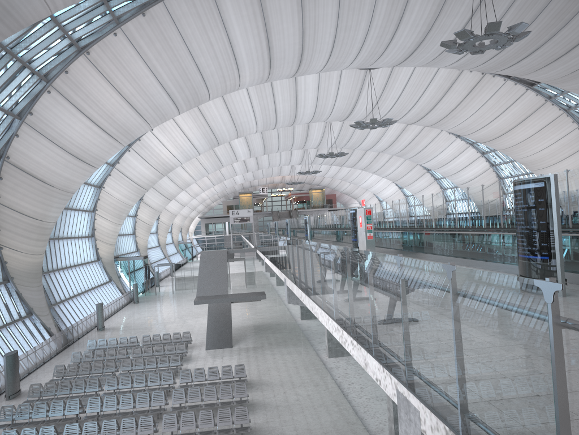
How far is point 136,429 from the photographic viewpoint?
50.6ft

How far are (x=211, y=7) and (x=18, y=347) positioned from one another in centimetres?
1956

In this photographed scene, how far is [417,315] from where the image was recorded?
3.69m

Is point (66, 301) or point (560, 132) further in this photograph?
point (560, 132)

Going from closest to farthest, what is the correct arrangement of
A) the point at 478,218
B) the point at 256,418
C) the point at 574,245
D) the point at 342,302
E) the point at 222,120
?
the point at 342,302 → the point at 574,245 → the point at 478,218 → the point at 256,418 → the point at 222,120

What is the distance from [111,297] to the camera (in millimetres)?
44853

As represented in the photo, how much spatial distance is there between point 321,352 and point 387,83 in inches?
1118

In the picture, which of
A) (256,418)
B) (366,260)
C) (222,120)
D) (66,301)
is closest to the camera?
(366,260)

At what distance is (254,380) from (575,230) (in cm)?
1414

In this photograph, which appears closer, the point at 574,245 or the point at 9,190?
the point at 574,245

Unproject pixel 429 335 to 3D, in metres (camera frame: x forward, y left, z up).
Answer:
(3.47, -0.97, -0.81)

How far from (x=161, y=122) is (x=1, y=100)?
35.9 ft

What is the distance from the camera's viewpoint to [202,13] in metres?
24.8

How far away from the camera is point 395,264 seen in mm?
4115

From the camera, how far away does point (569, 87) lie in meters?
37.0

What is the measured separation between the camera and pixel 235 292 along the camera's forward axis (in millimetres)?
49850

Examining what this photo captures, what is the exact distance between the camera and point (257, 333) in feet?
98.6

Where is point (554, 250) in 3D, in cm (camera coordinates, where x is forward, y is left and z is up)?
(771, -407, -51)

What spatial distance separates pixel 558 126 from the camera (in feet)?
157

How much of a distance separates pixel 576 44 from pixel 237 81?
828 inches

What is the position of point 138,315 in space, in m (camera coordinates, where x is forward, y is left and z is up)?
(39.39, 11.84, -7.71)

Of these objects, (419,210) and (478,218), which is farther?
(419,210)

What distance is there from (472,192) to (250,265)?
3880cm
